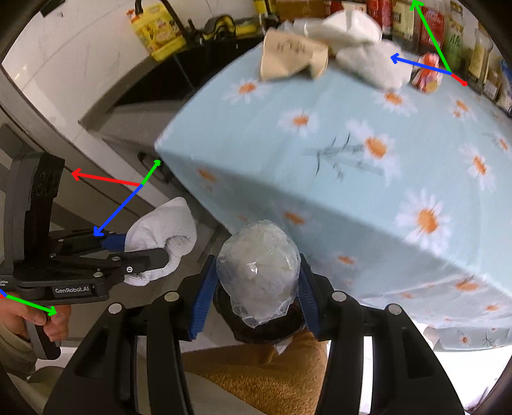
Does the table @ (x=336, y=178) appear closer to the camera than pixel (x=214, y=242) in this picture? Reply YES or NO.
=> YES.
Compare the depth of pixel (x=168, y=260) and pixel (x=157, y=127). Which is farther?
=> Pixel (x=157, y=127).
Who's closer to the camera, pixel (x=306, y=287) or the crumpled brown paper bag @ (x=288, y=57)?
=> Pixel (x=306, y=287).
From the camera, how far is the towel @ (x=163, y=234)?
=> 16 cm.
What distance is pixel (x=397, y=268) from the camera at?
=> 15 cm.
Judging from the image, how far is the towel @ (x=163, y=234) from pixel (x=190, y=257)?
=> 102 cm.
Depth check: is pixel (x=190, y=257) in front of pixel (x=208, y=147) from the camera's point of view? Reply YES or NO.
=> NO.
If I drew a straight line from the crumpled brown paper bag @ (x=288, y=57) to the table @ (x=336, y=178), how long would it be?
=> 16 cm.
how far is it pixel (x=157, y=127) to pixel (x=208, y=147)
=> 12 cm.
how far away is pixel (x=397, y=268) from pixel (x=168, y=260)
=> 22 cm.
